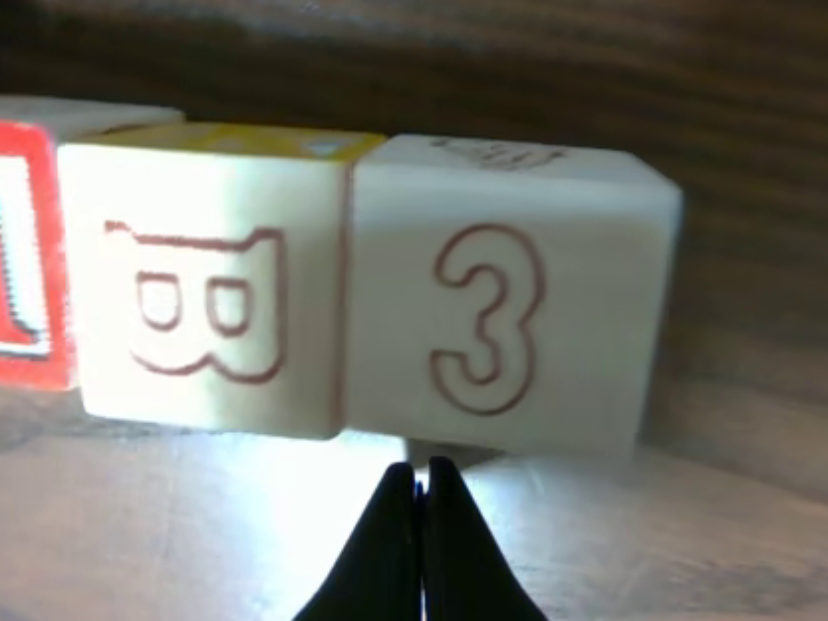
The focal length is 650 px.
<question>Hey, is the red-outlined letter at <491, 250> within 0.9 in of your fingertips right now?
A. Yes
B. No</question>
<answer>B.</answer>
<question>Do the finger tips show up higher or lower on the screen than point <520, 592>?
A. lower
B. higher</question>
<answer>B.</answer>
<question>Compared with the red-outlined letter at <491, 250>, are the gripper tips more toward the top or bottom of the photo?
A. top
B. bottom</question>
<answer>B.</answer>
